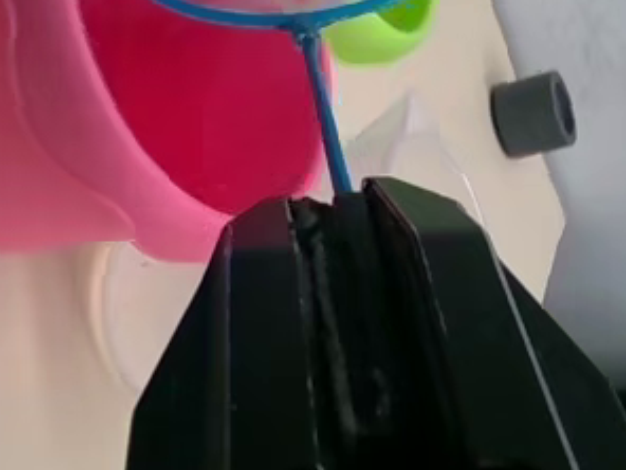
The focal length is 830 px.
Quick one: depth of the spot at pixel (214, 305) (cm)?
About 6.9 cm.

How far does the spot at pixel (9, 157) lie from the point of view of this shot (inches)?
7.5 in.

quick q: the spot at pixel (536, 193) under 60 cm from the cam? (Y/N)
N

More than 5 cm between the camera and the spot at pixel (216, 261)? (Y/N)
Y

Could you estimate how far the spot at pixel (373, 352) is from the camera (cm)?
I'd estimate 6.9 cm.

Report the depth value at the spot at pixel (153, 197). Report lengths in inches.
Approximately 7.1 in.

